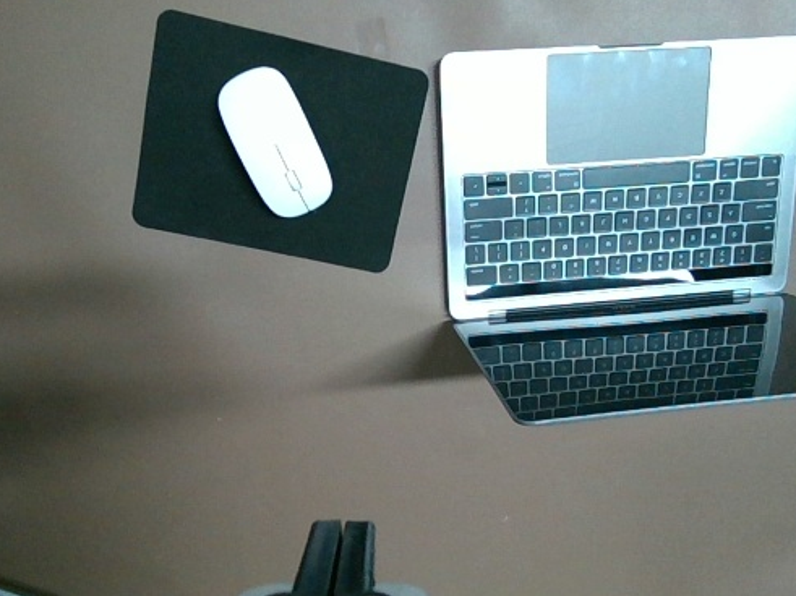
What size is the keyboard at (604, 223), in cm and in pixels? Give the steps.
Physical span ~ 27.1 cm
Edges: (464, 233), (776, 213)
Apparent span = sqrt((776 - 464)**2 + (233 - 213)**2) = 313 px
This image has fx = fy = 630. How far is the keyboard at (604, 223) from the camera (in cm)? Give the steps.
Distance = focal length * physical span / apparent span = 630 * 27.1 / 313 = 54.5 cm
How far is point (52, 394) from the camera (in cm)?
51.9
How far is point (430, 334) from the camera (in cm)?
53.7
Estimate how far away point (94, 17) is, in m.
0.450
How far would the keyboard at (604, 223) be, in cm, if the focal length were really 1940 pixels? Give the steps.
Distance = focal length * physical span / apparent span = 1940 * 27.1 / 313 = 168.0 cm
